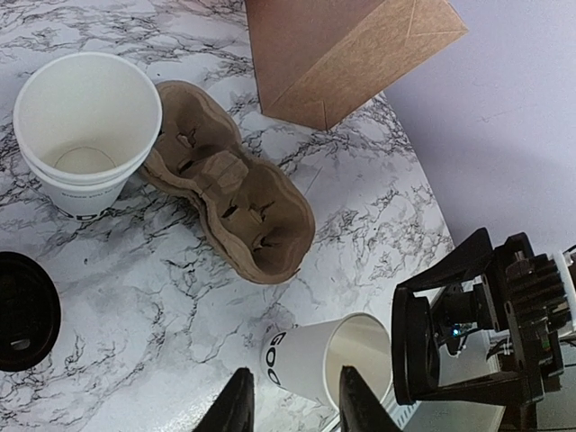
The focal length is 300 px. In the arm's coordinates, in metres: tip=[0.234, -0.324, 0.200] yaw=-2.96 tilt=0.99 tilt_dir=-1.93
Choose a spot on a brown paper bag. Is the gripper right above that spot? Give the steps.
Brown paper bag: at (327, 54)
Where the gripper would land: (163, 346)
Error right in the image ≈ 0.091 m
Error up in the image ≈ 0.285 m
Image right, in the arm's axes = (cos(yaw), sin(yaw)) = (cos(-2.96), sin(-2.96)) = (-0.984, -0.181)
Image up, in the arm's axes = (-sin(yaw), cos(yaw)) = (0.181, -0.984)
Move = error right × image right + error up × image up = 0.091 × (-0.984, -0.181) + 0.285 × (0.181, -0.984) = (-0.038, -0.297) m
Goal = tip + move = (0.234, -0.324) + (-0.038, -0.297) = (0.196, -0.621) m
Distance to move = √((-0.038)² + (-0.297)²) = 0.299 m
Lined up (within 0.02 m)? 0.299 ≥ 0.02, so no
